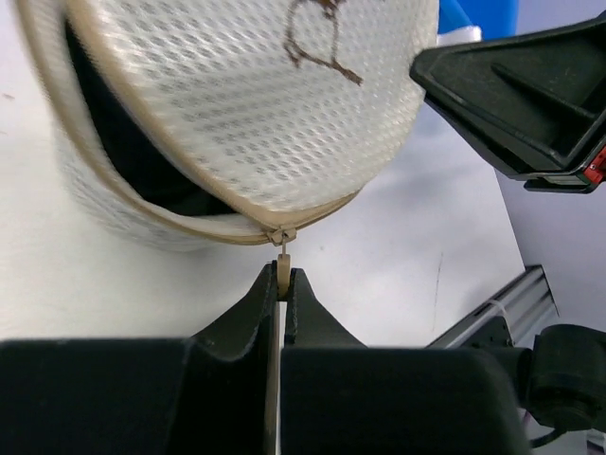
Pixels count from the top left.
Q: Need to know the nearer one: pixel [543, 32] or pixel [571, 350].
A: It looks like pixel [543, 32] is nearer.
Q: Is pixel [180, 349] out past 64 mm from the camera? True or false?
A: False
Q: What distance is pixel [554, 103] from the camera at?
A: 162 mm from the camera.
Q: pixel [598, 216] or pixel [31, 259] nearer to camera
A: Pixel [31, 259] is closer.
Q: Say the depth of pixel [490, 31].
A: It's about 417 mm away.
